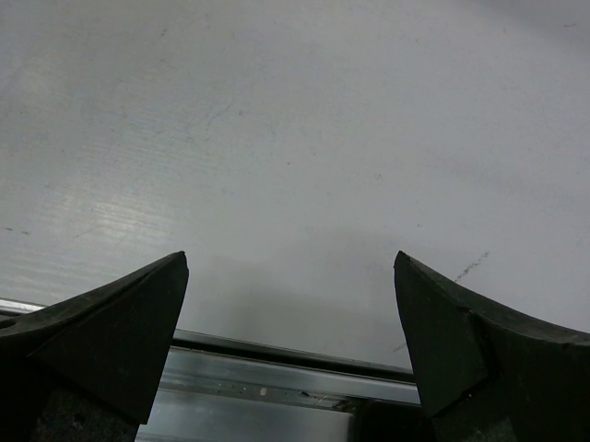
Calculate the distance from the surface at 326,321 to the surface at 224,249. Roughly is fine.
About 73 mm.

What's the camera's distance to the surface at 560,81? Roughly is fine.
About 321 mm.

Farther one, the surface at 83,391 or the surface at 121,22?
The surface at 121,22.

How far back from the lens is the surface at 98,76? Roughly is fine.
About 219 mm.

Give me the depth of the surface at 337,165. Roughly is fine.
About 243 mm.

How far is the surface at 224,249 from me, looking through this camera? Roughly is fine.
About 210 mm.

